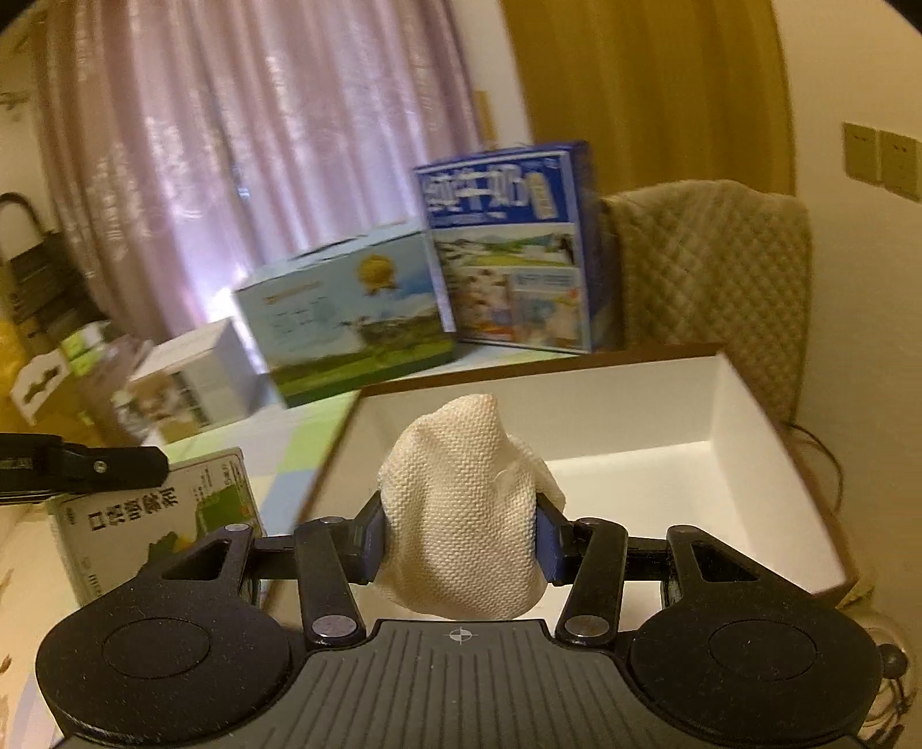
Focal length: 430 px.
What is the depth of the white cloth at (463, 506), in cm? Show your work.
Physical size ≈ 4.4 cm
Edge pixels: (382, 504), (535, 509)
Size in the image = sqrt((535 - 382)^2 + (509 - 504)^2) = 153 px
Distance = focal length * physical size / size in the image = 430 * 4.4 / 153 = 12.4 cm
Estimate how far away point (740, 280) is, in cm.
59.9
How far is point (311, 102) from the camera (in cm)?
113.2
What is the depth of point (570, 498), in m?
0.387
